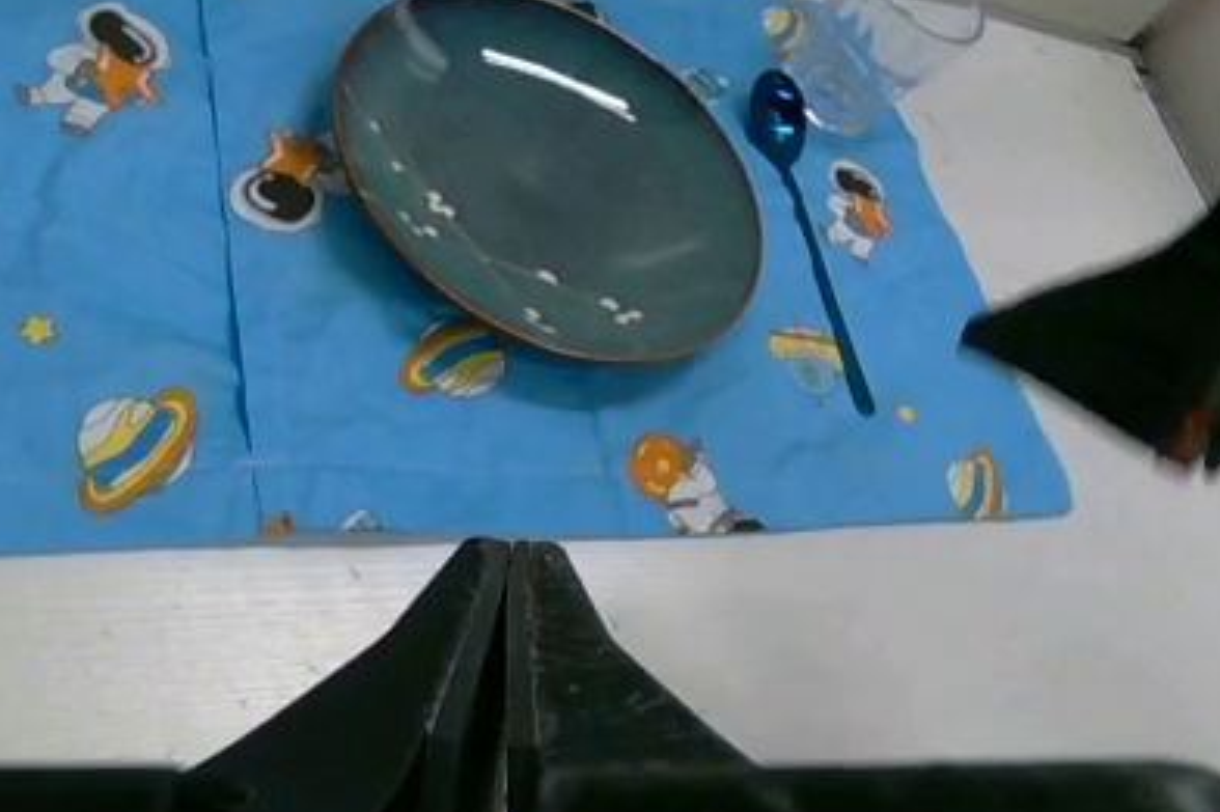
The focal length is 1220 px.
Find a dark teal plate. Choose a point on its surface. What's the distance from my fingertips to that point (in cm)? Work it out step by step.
Where the fingertips would meet: pixel (505, 561), depth ≈ 14.9 cm
Dark teal plate: pixel (549, 175), depth ≈ 57.6 cm
Ahead = object depth - fingertip depth = 57.6 - 14.9 = 42.7 cm
Right of the fingertips ≈ 0.4 cm
Down from the fingertips ≈ -13.5 cm
Total distance = √(ahead² + right² + down²) = √(42.7² + 0.4² + (-13.5)²) = 44.8 cm
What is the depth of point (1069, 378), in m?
0.402
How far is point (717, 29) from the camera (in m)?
0.708
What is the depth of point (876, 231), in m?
0.680
